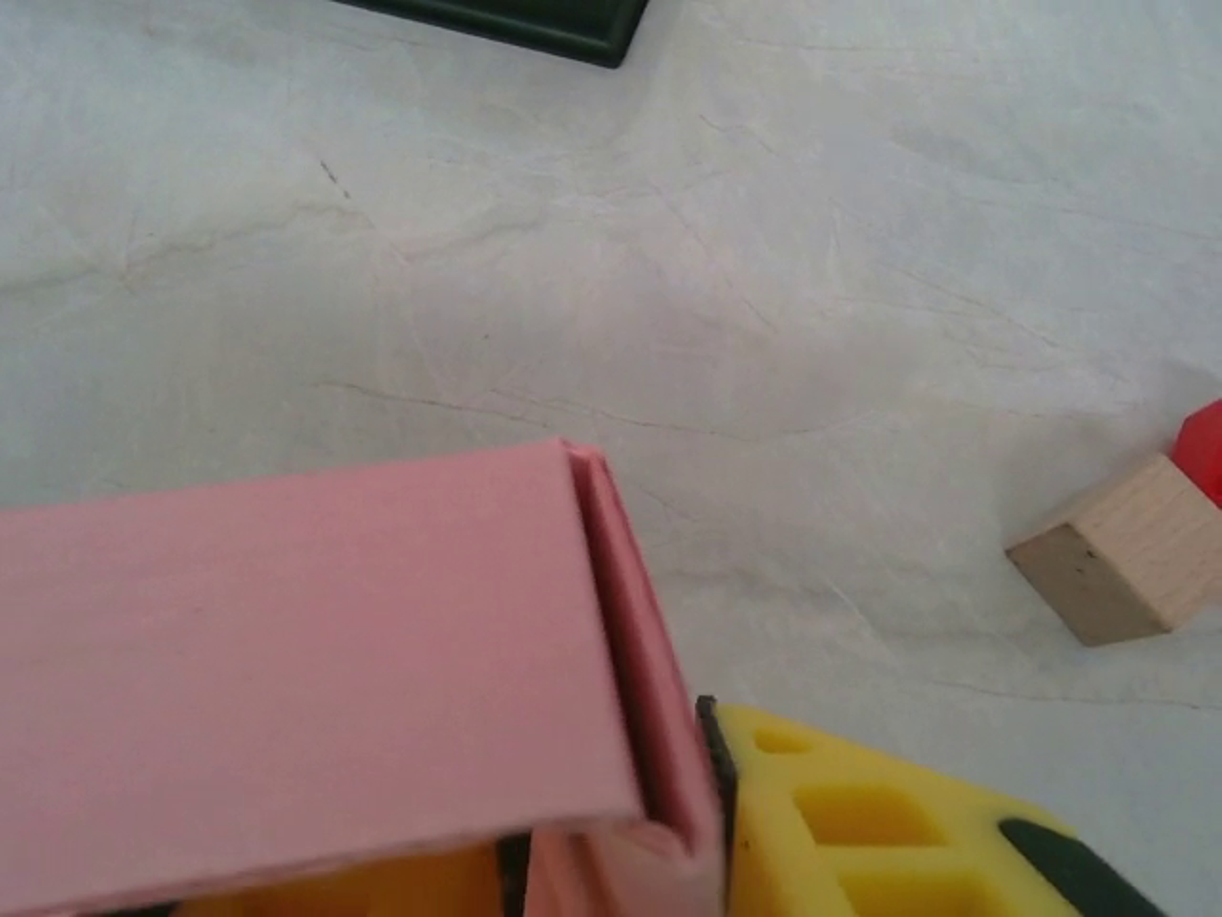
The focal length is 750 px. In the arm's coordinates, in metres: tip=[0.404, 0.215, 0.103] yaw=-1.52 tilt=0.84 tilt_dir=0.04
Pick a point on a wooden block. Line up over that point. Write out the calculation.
Wooden block: pixel (1127, 562)
Spot straight below the gripper: (614, 744)
Error right in the image ≈ 0.112 m
Error up in the image ≈ 0.036 m
Image right, in the arm's axes = (cos(yaw), sin(yaw)) = (cos(-1.52), sin(-1.52)) = (0.051, -0.999)
Image up, in the arm's axes = (-sin(yaw), cos(yaw)) = (0.999, 0.051)
Move = error right × image right + error up × image up = 0.112 × (0.051, -0.999) + 0.036 × (0.999, 0.051) = (0.042, -0.110) m
New position = tip + move = (0.404, 0.215) + (0.042, -0.110) = (0.446, 0.105) m
Length of the move = √(0.042² + (-0.110)²) = 0.118 m
Lined up to begin with (within 0.02 m)? 0.118 ≥ 0.02, so no
